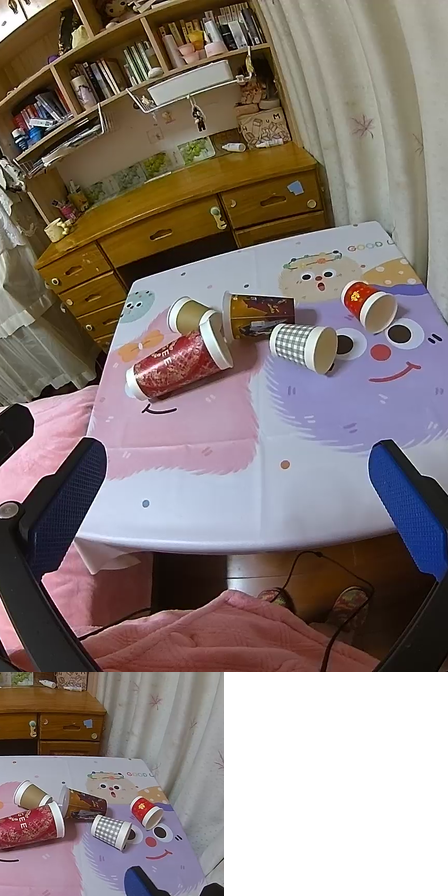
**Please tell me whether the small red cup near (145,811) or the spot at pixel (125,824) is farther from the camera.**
The small red cup near (145,811).

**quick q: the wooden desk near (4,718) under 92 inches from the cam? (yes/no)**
Yes.

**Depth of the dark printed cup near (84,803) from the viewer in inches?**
24.5 inches.

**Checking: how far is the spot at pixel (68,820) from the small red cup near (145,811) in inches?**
9.6 inches.

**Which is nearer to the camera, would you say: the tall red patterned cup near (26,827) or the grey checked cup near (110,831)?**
The tall red patterned cup.

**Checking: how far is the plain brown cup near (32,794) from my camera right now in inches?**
23.3 inches.

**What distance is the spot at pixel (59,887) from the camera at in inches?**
18.0 inches.

